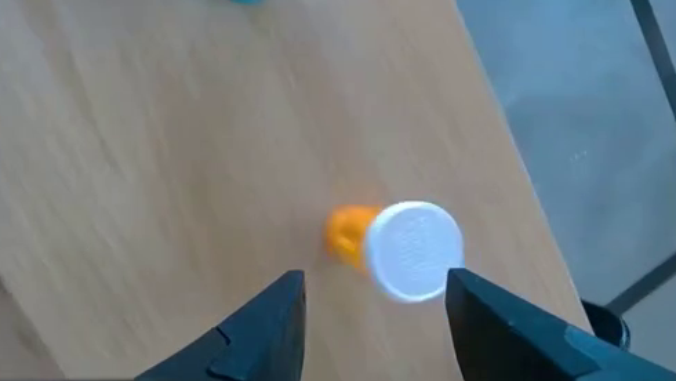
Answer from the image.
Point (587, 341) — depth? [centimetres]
About 6.7 cm.

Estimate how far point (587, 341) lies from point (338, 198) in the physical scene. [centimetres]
~11.6 cm

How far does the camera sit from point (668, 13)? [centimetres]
Its depth is about 143.6 cm.

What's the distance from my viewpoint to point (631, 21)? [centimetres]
I'd estimate 138.6 cm.

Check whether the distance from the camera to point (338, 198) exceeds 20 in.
No

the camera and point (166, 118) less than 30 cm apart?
Yes

